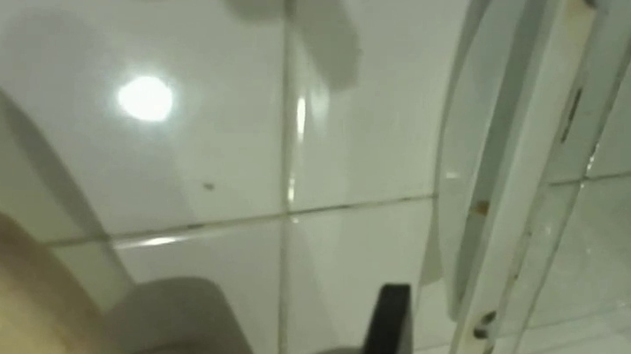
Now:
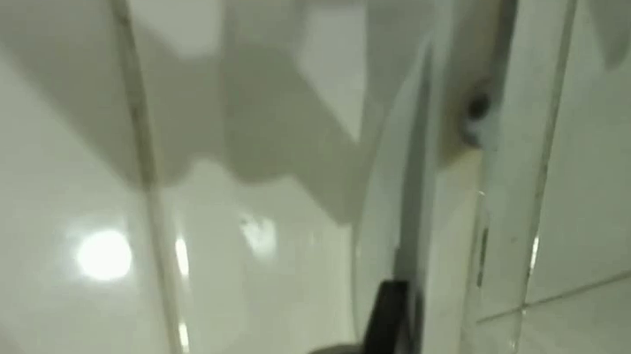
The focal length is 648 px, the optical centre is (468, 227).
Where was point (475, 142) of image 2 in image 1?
[592, 1]
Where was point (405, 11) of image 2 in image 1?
out of view
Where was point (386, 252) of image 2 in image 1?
[479, 102]
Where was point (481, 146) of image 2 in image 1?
[596, 6]
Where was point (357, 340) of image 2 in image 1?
[435, 182]
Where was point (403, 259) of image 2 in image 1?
[503, 106]
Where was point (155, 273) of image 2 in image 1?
[281, 86]
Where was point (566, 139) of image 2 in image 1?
out of view
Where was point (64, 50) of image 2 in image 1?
out of view
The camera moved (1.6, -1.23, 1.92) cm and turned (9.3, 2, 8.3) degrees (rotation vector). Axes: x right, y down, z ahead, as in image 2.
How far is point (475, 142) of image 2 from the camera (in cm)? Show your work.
Same point in image 1: (592, 1)
Lens distortion: small
Without the rotation = (592, 1) rotated by (-9.3, -2, -8.3) degrees = (539, 101)
Shift in x = 539 - 475 = 64 px
Pixels from centre = 539 - 468 = 71 px
Depth = (focal length * move right - pixels from centre * move ahead) / shift = (648 * 1.6 - 71 * 1.92) / 64 = (1036.8 - 136.32) / 64 = 900.48 / 64 = 14.1 cm
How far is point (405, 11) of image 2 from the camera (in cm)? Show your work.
Same point in image 1: out of view, so can't triangulate
Depth: about 15.7 cm
